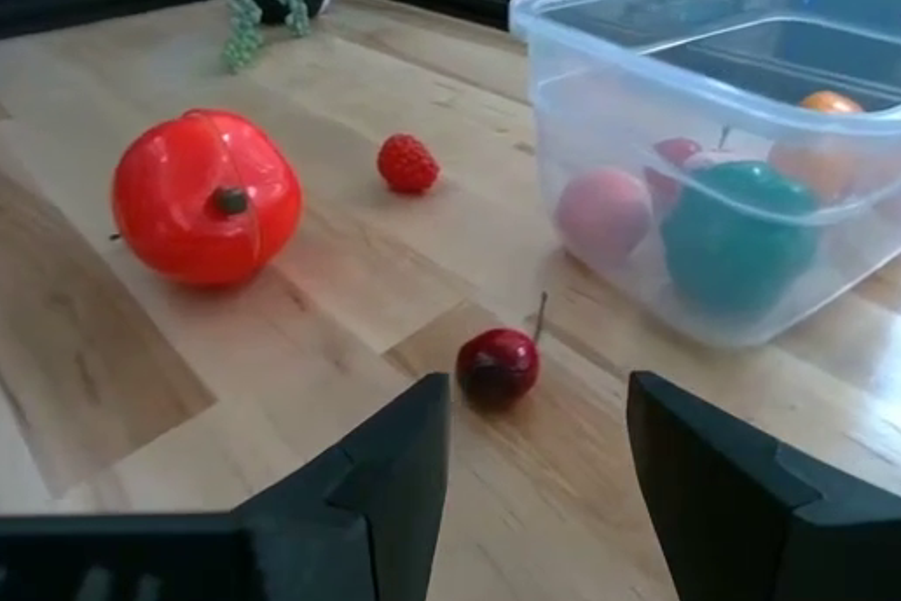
For the gripper to line up with the strawberry located at (405, 163), what vertical move in the gripper's own frame is needed? Answer: Up: 0.9in.
What's the straight-line gap from fingertip to the cherry located at (500, 355)? Answer: 1.7in.
Report the horizontal and vertical correction that brings the gripper in line with the tomato located at (208, 194). Answer: Left: 3.9in / up: 0.9in.
What distance along the pointing axis separates the jaws from the strawberry located at (405, 163)? Answer: 5.9in.
How far must the arm move sideways so the gripper is aligned with the strawberry located at (405, 163)? Answer: Left: 1.9in.
From the camera, how far is the tomato located at (208, 194)? Answer: 6.9in.
